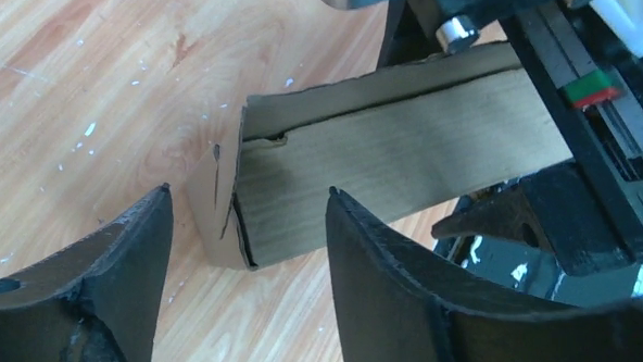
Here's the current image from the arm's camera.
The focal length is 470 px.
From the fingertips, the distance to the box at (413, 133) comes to 9.1 centimetres.
